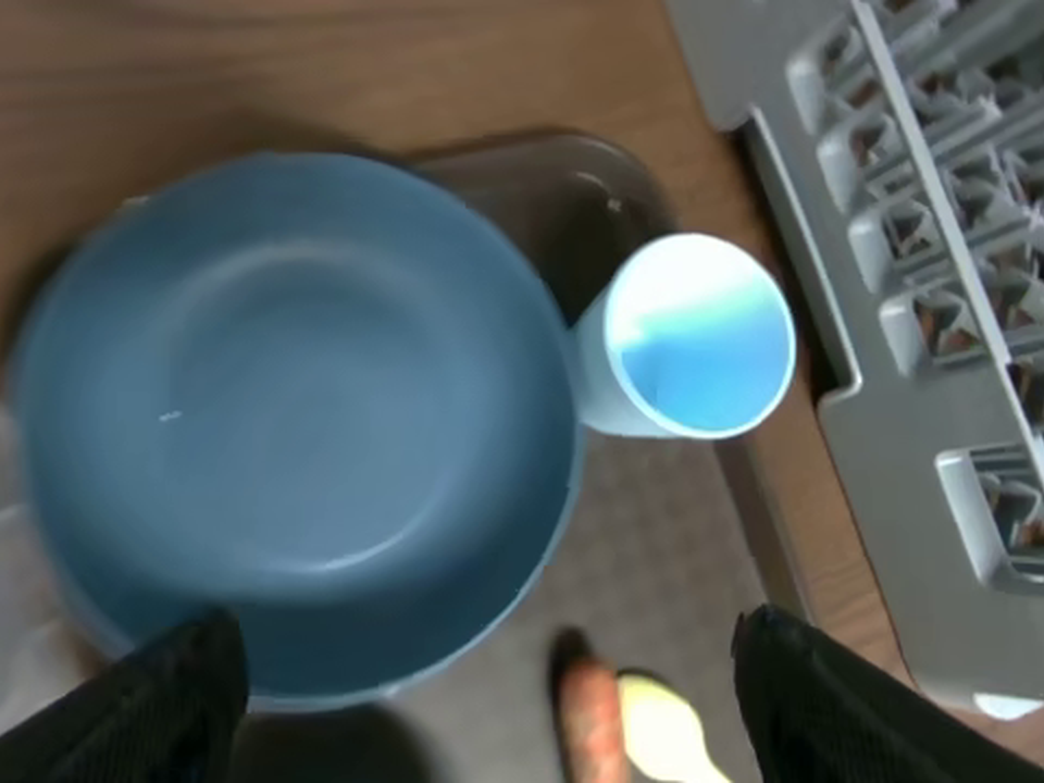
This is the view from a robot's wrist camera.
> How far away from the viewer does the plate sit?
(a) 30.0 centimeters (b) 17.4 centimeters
a
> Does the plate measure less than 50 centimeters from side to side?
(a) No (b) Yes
b
